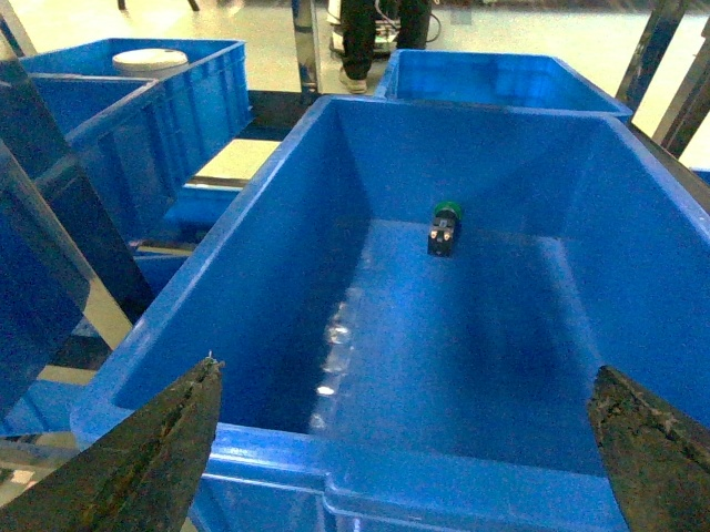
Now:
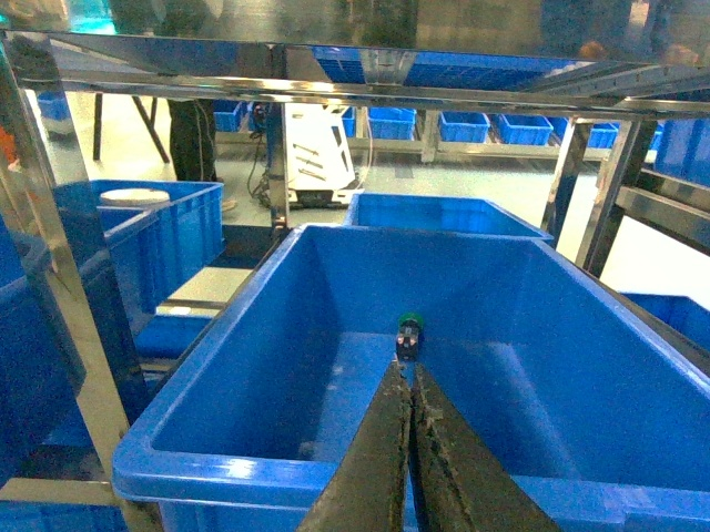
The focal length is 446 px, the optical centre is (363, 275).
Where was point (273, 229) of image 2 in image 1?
[305, 94]
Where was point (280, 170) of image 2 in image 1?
[307, 19]
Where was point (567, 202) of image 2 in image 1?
[659, 56]
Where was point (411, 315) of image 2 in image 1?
[448, 204]
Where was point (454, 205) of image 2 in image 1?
[513, 64]
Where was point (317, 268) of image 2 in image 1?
[344, 149]
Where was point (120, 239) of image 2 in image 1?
[121, 119]
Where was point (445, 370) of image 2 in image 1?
[481, 268]
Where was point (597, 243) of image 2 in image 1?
[687, 112]
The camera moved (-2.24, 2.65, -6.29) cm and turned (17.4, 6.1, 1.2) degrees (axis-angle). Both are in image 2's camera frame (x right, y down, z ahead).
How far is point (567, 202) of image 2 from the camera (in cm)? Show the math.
In image 1: (659, 56)
Lens distortion: small
Without the rotation = (659, 56) rotated by (-17.4, -6.1, -1.2) degrees = (570, 209)
Shift in y = 209 - 202 = 7 px, too small to triangulate
Estimated depth ≈ 103.0 cm
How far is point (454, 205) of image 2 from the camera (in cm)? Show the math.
In image 1: (513, 64)
Lens distortion: small
Without the rotation = (513, 64) rotated by (-17.4, -6.1, -1.2) degrees = (448, 214)
Shift in y = 214 - 205 = 9 px, too small to triangulate
Estimated depth ≈ 108.8 cm
